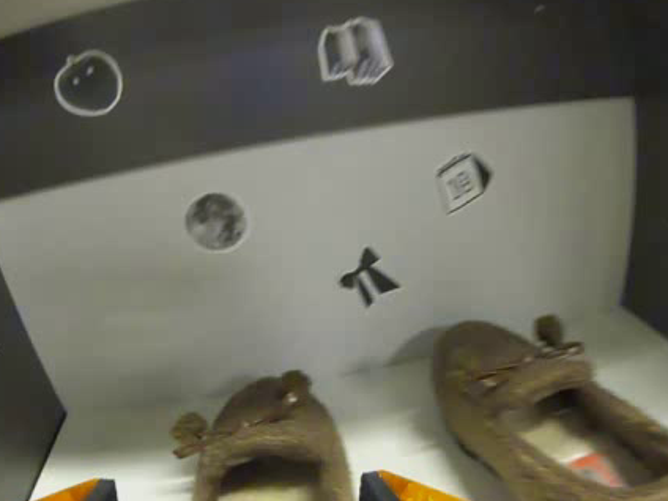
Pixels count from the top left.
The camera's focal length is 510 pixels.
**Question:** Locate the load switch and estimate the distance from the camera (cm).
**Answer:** I'd need a view that shows the load switch, and this one doesn't.

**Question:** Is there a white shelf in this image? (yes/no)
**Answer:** Yes

